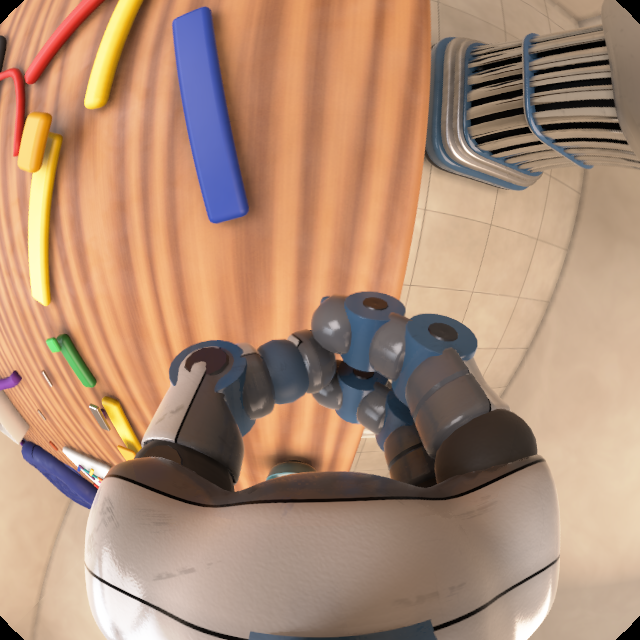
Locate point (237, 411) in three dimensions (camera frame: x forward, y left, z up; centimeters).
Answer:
(7.6, 2.6, -2.9)

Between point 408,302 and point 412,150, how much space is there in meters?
0.97

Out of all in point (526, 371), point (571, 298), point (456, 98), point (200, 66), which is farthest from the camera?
point (526, 371)

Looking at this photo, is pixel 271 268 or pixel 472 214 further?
pixel 472 214

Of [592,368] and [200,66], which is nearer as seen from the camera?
[200,66]

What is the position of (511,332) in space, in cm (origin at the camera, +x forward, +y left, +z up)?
(118.3, -105.7, -6.9)

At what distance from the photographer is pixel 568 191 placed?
760 millimetres

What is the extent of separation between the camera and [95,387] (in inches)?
11.96

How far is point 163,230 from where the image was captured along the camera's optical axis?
0.19 metres

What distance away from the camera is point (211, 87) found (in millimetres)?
124

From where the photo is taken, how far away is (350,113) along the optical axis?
0.15 metres

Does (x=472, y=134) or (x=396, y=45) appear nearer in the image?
(x=396, y=45)

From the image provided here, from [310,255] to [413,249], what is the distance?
866mm

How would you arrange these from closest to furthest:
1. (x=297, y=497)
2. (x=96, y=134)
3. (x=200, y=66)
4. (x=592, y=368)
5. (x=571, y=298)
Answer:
(x=297, y=497), (x=200, y=66), (x=96, y=134), (x=592, y=368), (x=571, y=298)

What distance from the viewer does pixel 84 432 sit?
39.3 cm

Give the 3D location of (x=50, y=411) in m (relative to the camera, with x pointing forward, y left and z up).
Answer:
(0.369, 0.658, -0.223)

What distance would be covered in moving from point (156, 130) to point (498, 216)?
117.8 cm

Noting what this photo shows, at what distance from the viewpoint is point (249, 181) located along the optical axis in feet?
0.58

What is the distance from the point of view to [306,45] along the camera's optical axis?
119 millimetres

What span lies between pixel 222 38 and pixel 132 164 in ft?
0.43

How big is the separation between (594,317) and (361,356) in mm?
1456

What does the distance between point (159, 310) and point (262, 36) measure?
0.27m

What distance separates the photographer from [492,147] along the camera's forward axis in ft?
1.66
